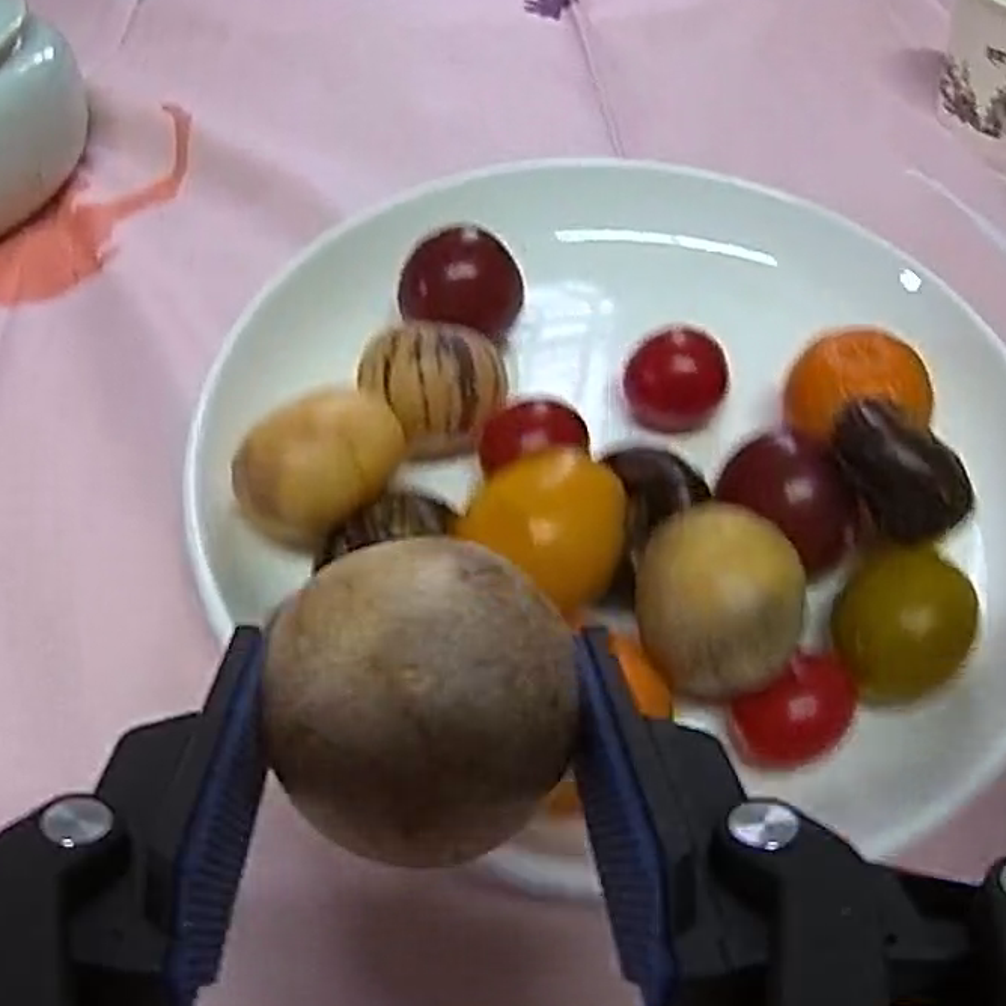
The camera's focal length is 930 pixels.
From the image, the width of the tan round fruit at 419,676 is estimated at 3.6 centimetres.
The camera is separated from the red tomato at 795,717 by 19.1 centimetres.
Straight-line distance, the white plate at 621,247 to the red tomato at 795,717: 18.4 centimetres.
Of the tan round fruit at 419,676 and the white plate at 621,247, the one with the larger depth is the white plate.
